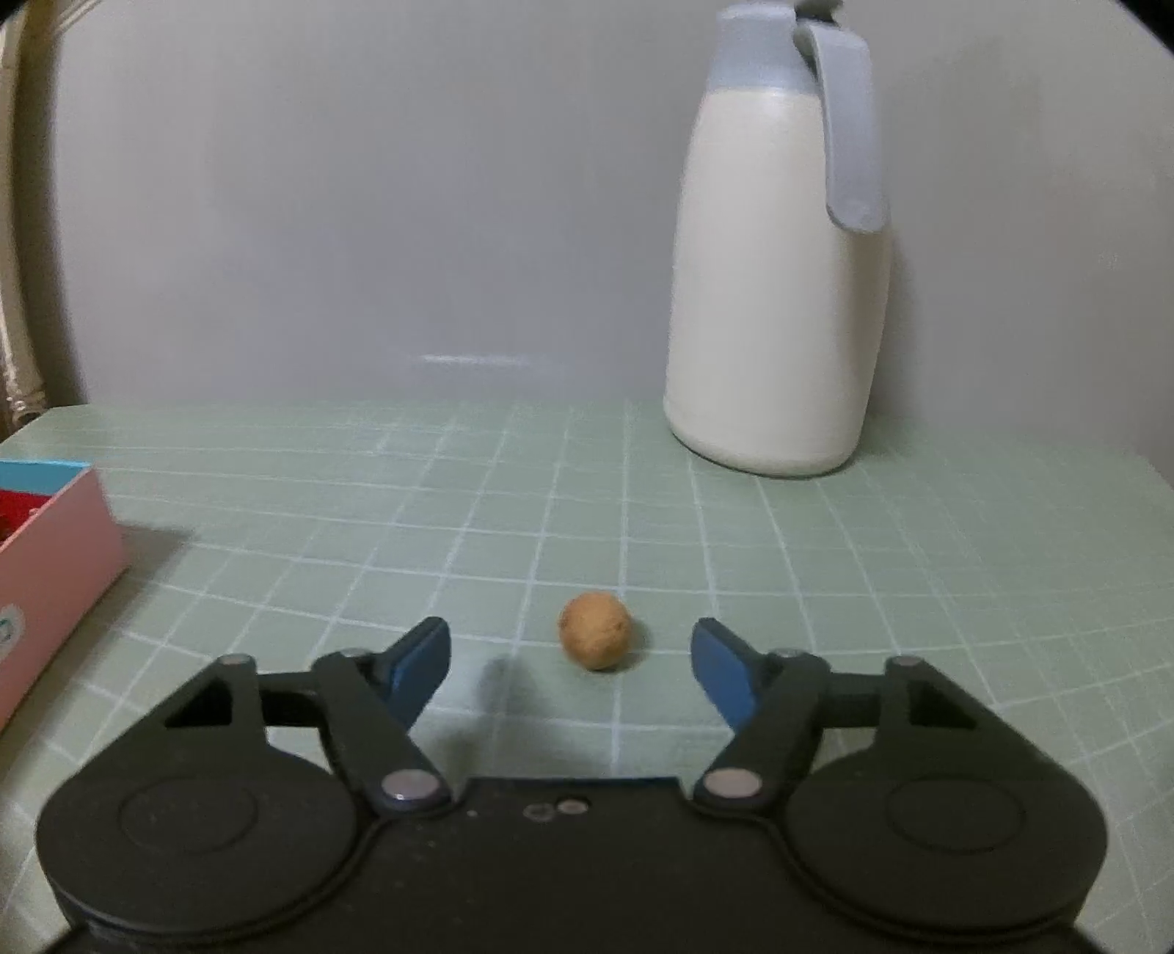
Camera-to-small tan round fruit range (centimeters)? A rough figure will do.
17 cm
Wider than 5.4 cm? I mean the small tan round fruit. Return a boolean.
False
